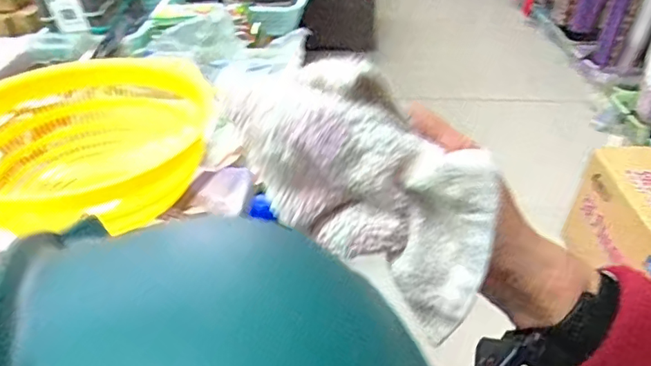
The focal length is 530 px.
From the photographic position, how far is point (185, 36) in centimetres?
96.7

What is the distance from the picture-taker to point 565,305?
32.3 cm

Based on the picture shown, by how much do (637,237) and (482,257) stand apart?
1.027 m

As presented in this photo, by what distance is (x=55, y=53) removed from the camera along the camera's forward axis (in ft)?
3.285

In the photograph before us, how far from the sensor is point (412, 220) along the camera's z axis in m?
0.312

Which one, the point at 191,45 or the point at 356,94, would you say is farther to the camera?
the point at 191,45

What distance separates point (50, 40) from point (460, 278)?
0.999 meters

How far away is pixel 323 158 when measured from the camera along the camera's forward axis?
0.296 meters

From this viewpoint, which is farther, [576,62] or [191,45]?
[576,62]

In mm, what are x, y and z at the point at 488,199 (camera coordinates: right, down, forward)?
(89, 9, 287)

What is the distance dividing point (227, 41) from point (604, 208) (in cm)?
89.4

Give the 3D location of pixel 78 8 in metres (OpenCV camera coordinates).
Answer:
(-0.480, -0.339, 1.026)

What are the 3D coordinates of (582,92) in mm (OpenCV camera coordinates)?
(947, -334, 1945)

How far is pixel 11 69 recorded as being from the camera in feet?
3.235

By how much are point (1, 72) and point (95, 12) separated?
0.214 meters

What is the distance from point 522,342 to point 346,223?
13.7 centimetres

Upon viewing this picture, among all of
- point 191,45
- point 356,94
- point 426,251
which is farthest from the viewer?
point 191,45

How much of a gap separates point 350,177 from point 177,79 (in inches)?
13.17

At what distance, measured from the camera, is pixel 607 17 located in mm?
2071

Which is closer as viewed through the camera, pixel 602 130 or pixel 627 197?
pixel 627 197

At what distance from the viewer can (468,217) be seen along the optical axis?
0.965ft

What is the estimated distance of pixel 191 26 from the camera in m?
0.950

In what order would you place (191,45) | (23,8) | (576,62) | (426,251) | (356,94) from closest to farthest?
(356,94), (426,251), (191,45), (23,8), (576,62)
